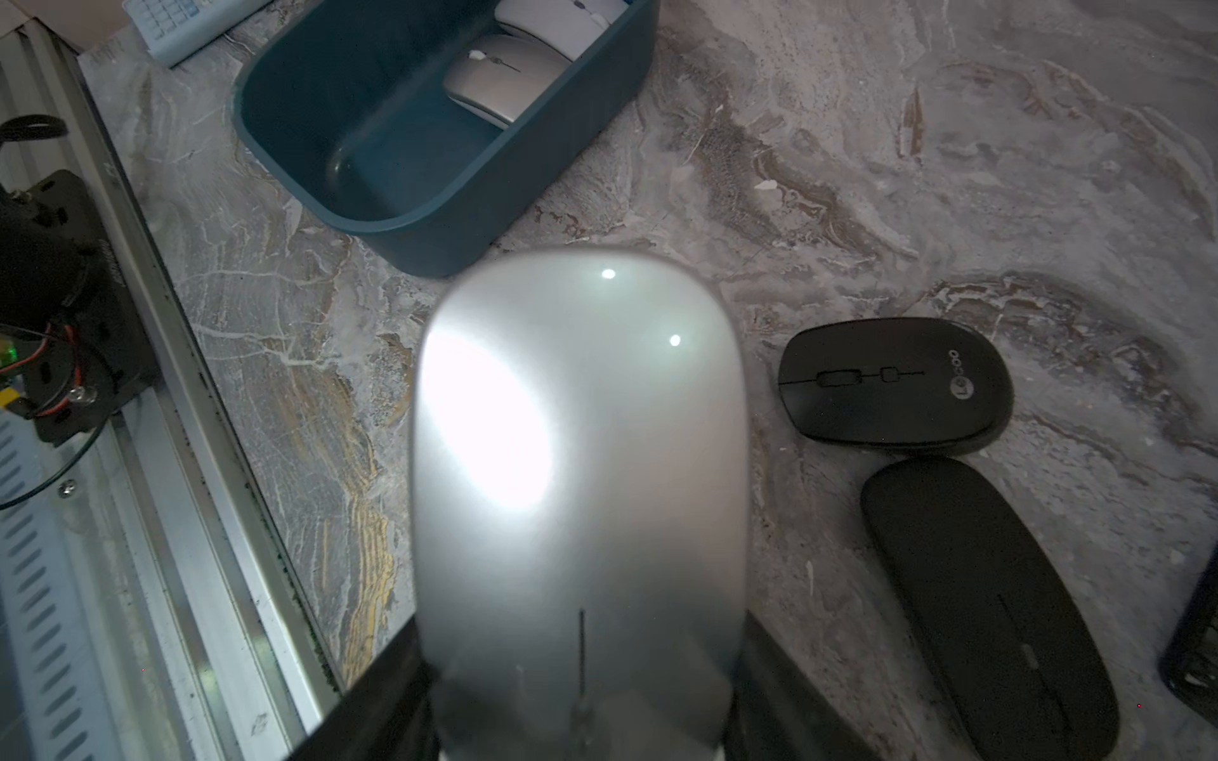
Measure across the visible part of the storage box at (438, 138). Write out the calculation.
True span ≈ 19.0 cm
Opposite edges: (241, 138), (592, 138)
Span in the image = 592 - 241 = 351 px
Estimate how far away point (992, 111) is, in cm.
25.1
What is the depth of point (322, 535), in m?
0.224
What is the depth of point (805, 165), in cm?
25.5
